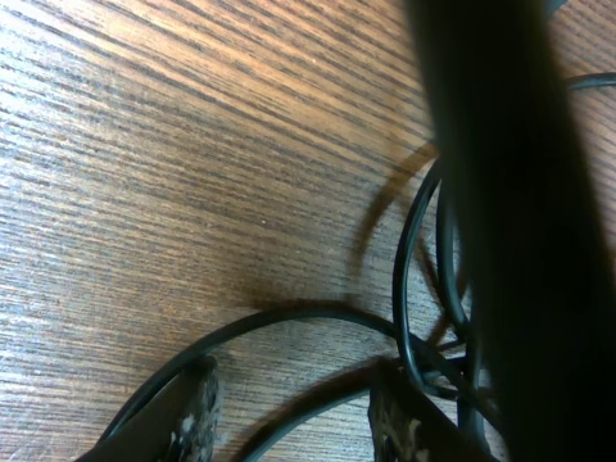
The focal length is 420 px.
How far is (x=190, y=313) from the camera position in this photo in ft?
0.318

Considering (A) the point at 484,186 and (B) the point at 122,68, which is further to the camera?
(A) the point at 484,186

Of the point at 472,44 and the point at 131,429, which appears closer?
the point at 131,429

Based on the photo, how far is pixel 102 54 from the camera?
0.079 meters

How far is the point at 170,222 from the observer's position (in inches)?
3.57

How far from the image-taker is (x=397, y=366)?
119mm

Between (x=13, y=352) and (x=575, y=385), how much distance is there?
146 millimetres

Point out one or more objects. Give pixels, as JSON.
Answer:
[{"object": "thin black cables", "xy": [299, 311]}]

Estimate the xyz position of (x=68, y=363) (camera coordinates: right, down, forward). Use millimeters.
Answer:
(-53, 30, 91)

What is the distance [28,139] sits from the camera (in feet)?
0.259

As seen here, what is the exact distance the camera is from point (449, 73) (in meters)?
0.103

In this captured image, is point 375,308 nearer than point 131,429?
No

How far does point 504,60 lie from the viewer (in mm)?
106

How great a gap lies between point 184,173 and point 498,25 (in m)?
0.085

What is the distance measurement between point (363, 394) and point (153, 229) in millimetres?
73

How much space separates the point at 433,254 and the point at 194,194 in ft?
0.213

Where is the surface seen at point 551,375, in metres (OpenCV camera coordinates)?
(0.068, 0.041, 0.117)

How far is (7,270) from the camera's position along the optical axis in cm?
8.3
